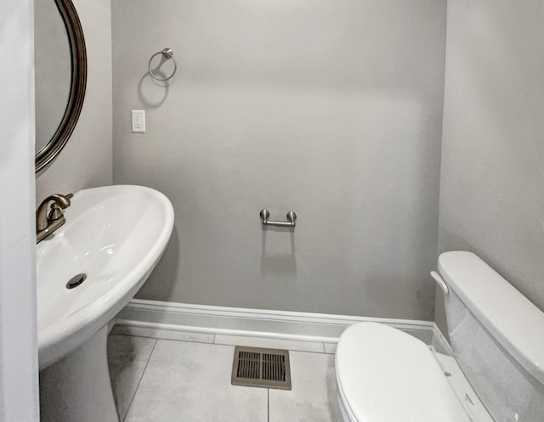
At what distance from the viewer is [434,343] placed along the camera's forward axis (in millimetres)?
1803

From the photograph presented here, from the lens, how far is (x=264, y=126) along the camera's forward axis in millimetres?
1738

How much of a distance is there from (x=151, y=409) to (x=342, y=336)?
0.85 m

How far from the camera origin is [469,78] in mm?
1462

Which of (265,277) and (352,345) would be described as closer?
(352,345)

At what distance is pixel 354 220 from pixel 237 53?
101 cm

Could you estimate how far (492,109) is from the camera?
1313 millimetres

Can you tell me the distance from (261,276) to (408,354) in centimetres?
89

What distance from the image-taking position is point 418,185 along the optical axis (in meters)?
1.73

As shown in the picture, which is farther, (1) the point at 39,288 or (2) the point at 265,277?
(2) the point at 265,277

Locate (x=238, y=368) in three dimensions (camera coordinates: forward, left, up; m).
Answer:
(1.65, 0.16, -0.75)

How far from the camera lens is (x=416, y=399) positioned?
961mm

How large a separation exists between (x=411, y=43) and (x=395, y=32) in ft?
0.30

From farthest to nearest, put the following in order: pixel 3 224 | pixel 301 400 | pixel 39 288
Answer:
pixel 301 400, pixel 39 288, pixel 3 224

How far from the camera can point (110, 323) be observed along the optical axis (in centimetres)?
178

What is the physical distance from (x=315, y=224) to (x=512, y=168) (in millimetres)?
880

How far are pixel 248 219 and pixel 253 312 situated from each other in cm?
51

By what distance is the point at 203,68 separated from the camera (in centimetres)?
171

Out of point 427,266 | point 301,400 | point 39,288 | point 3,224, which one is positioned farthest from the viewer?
point 427,266

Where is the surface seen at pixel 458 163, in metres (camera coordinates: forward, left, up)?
(1.55, -0.83, 0.21)

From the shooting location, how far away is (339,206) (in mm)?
1775

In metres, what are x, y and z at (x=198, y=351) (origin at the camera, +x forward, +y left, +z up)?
(1.76, 0.37, -0.72)

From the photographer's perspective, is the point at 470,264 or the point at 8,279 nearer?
the point at 8,279
